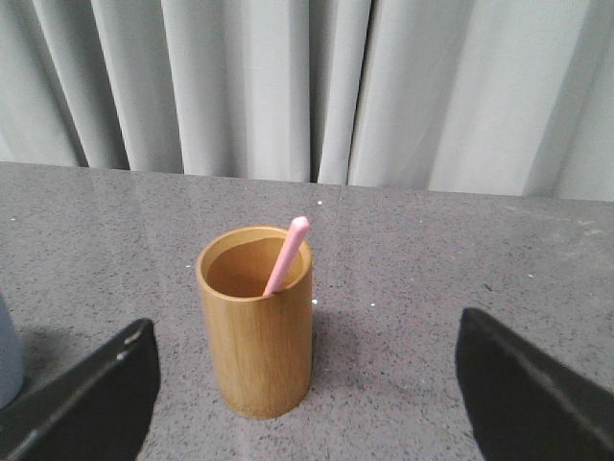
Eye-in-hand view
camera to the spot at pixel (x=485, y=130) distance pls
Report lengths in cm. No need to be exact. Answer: around 62 cm
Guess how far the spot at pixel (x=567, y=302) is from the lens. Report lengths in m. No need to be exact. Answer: around 0.48 m
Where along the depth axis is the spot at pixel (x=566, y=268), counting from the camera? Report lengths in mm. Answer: around 517 mm
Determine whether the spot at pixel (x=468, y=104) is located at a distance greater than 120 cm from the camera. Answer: no
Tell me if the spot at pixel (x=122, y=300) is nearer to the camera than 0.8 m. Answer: yes
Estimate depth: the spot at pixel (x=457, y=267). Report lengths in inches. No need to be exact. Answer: around 20 in
